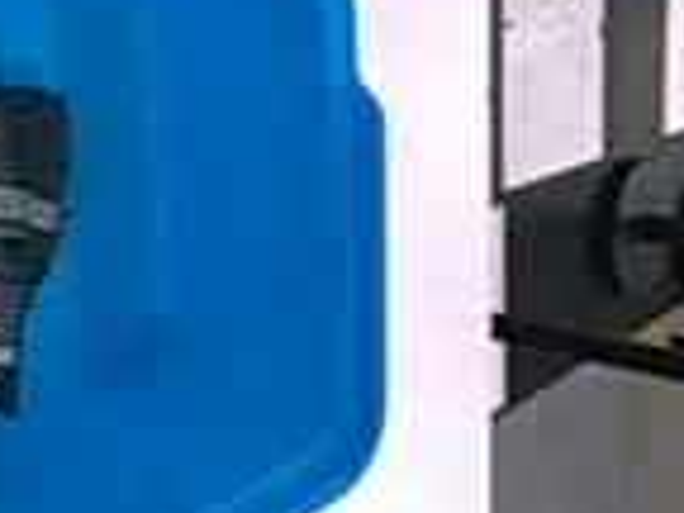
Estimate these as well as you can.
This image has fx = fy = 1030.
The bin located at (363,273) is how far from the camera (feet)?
1 foot.
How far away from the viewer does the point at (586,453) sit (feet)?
8 feet.
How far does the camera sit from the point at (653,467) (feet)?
8 feet.
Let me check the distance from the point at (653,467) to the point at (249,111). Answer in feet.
8 feet.
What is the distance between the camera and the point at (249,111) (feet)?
1 foot.
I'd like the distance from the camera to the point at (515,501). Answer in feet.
7 feet.
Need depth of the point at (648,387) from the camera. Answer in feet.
8 feet.
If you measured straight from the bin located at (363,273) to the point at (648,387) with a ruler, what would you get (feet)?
8 feet.
